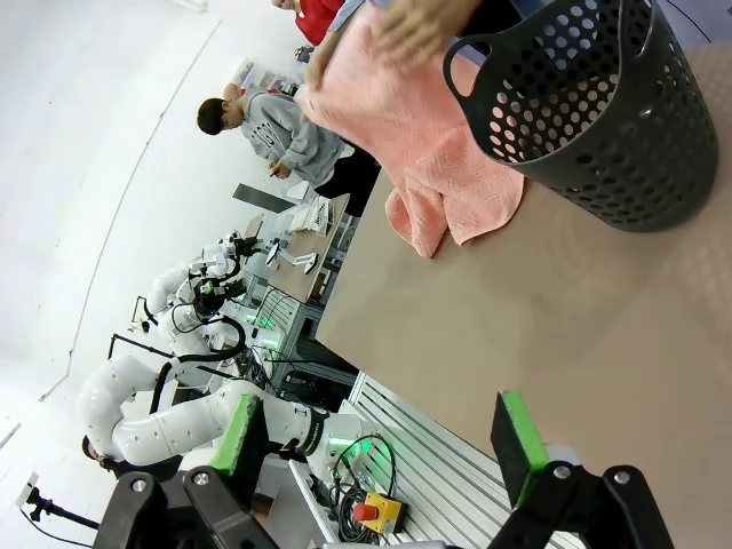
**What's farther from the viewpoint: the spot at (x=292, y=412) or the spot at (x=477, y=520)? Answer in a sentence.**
Out of the spot at (x=292, y=412) and the spot at (x=477, y=520), the one further from the camera is the spot at (x=292, y=412).

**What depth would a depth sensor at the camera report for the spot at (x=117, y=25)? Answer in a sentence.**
The estimated depth of the spot at (x=117, y=25) from the camera is 301.7 cm.

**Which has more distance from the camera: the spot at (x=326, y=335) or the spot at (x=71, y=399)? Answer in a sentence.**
In this photo, of the spot at (x=71, y=399) and the spot at (x=326, y=335), the more distant one is the spot at (x=71, y=399).

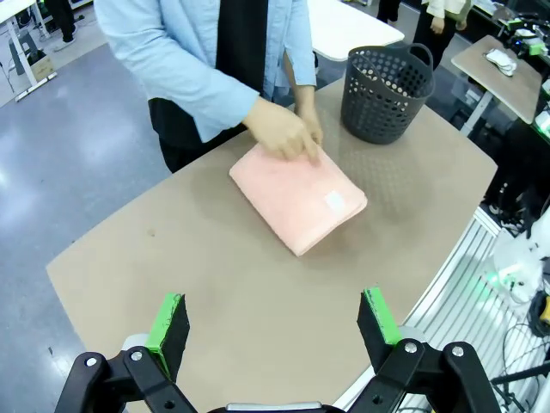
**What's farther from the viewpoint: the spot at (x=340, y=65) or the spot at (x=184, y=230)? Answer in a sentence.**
Out of the spot at (x=340, y=65) and the spot at (x=184, y=230), the one further from the camera is the spot at (x=340, y=65).

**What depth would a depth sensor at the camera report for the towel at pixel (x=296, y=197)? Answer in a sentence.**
The estimated depth of the towel at pixel (x=296, y=197) from the camera is 63.1 cm.

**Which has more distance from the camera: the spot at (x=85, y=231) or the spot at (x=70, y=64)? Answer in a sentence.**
In this photo, of the spot at (x=70, y=64) and the spot at (x=85, y=231), the more distant one is the spot at (x=70, y=64).

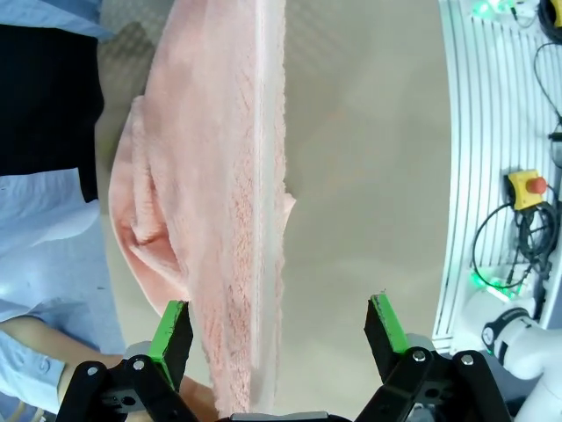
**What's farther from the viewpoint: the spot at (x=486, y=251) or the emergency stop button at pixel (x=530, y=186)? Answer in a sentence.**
Out of the spot at (x=486, y=251) and the emergency stop button at pixel (x=530, y=186), the one further from the camera is the spot at (x=486, y=251).

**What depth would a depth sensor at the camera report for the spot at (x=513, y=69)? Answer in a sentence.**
The estimated depth of the spot at (x=513, y=69) from the camera is 54.6 cm.

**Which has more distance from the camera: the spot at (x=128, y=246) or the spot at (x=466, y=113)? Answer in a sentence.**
In this photo, of the spot at (x=466, y=113) and the spot at (x=128, y=246), the more distant one is the spot at (x=466, y=113).

